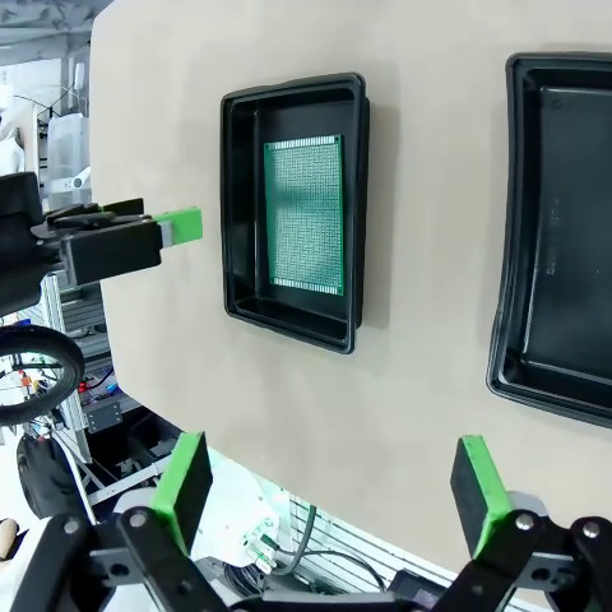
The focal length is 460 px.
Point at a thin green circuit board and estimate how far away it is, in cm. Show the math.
Pixel: (304, 166)
Opposite edges: (302, 138), (306, 290)
Size in pixels = √((306 - 302)² + (290 - 138)²) = 152 px
Physical size ≈ 12.1 cm
Depth = focal length · physical size / size in pixels = 460 · 12.1 / 152 = 36.6 cm
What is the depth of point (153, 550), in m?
0.084
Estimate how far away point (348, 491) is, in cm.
39.7
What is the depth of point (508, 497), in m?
0.102
